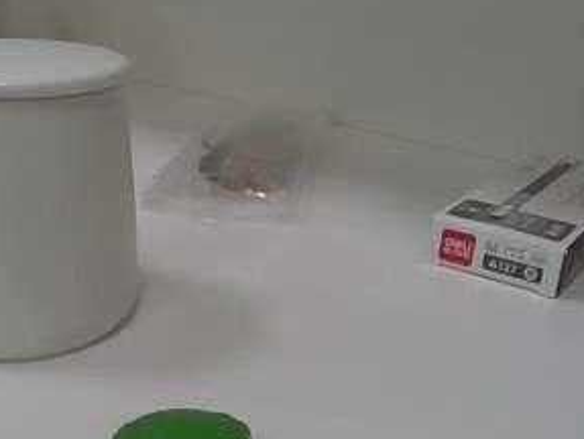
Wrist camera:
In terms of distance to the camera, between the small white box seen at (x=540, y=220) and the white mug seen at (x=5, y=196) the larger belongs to the small white box.
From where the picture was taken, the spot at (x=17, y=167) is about 242 millimetres away.
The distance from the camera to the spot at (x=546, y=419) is 261 millimetres.
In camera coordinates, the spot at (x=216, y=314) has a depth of 310 millimetres.
